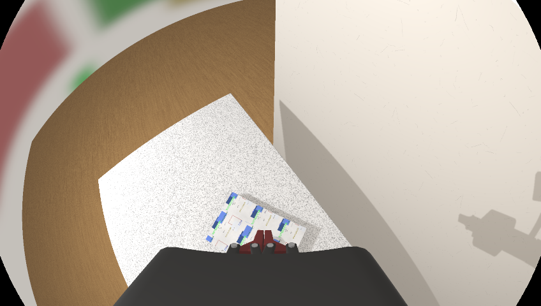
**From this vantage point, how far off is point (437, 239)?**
Roughly 13.6 in

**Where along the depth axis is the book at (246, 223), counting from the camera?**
Roughly 17.1 in

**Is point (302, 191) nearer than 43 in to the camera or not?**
Yes

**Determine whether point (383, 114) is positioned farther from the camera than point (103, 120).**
No

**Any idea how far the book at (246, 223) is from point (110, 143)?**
Roughly 80.7 in

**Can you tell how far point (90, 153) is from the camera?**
Roughly 55.4 in

